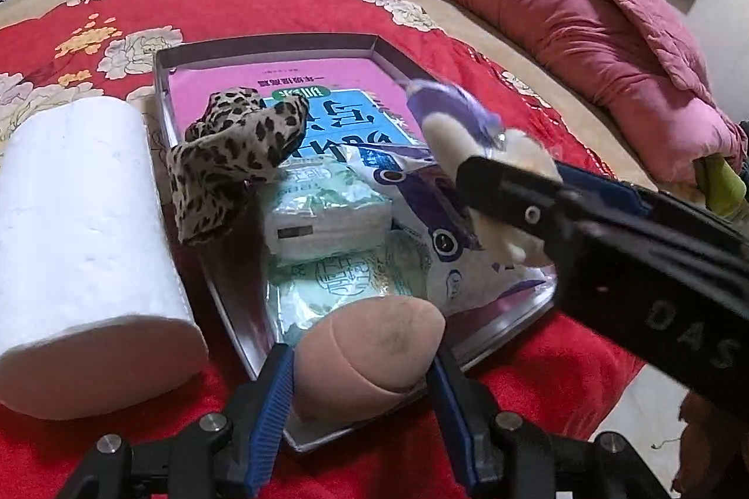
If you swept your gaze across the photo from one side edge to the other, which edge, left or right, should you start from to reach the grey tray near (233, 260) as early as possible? left
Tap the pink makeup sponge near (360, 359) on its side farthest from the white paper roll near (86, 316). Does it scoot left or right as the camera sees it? left
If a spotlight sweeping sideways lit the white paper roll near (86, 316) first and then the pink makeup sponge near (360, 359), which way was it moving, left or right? right
